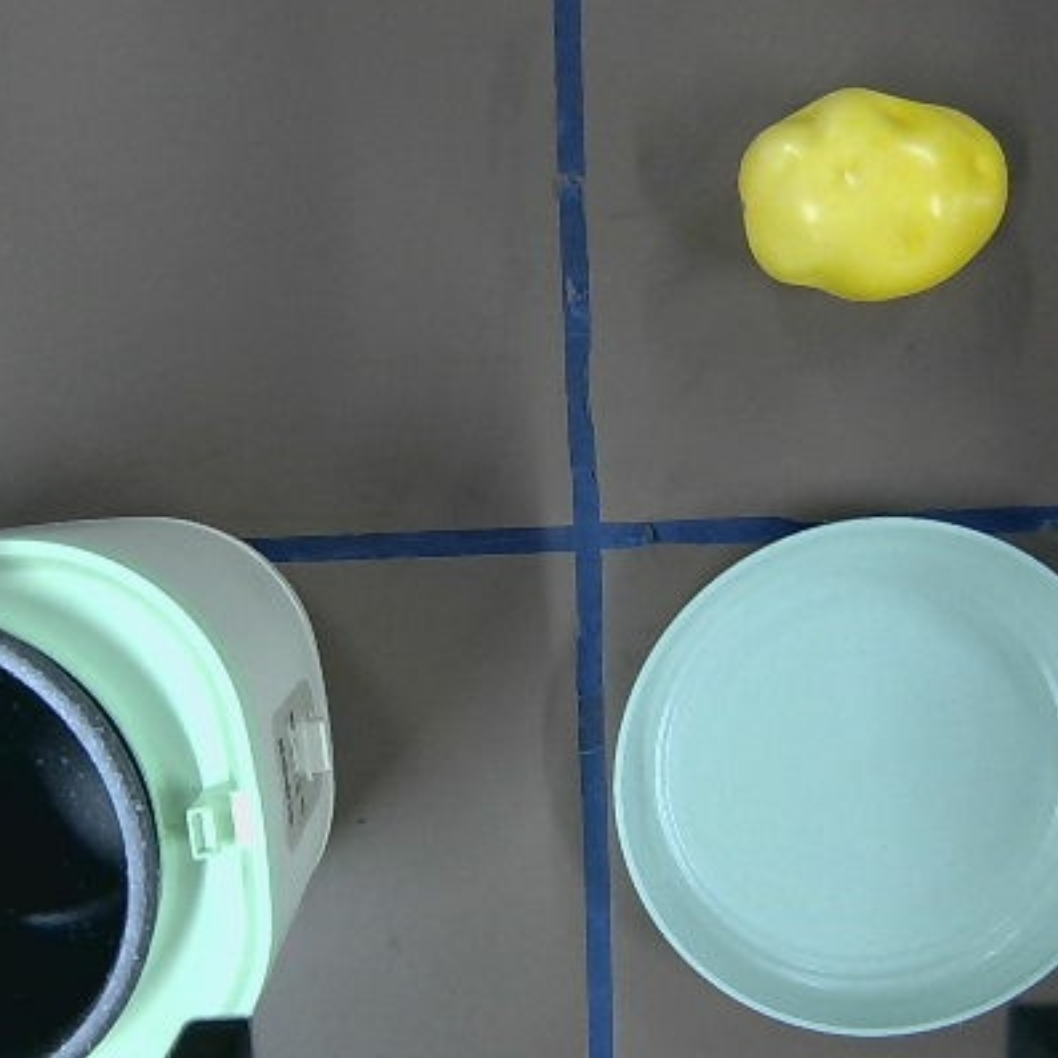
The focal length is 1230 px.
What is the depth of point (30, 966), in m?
0.400
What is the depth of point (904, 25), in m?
0.455
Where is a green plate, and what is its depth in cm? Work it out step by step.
Location: (883, 760)
Endpoints: (882, 521), (882, 1032)
Span in the image = 1032 − 521 = 511 px
True span ≈ 20.2 cm
Distance = focal length × true span ÷ span in the image = 1230 × 20.2 ÷ 511 = 48.6 cm
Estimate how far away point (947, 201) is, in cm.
42.0
